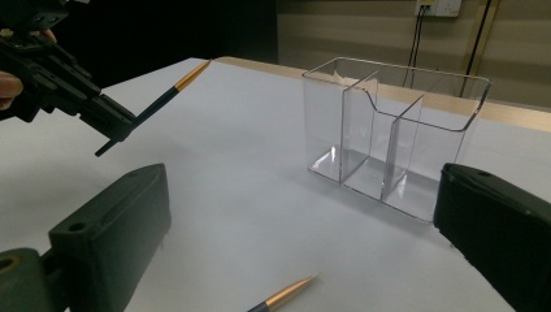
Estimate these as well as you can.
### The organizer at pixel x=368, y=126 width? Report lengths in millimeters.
126 mm

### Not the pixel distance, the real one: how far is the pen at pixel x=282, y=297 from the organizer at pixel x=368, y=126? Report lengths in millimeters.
136 mm

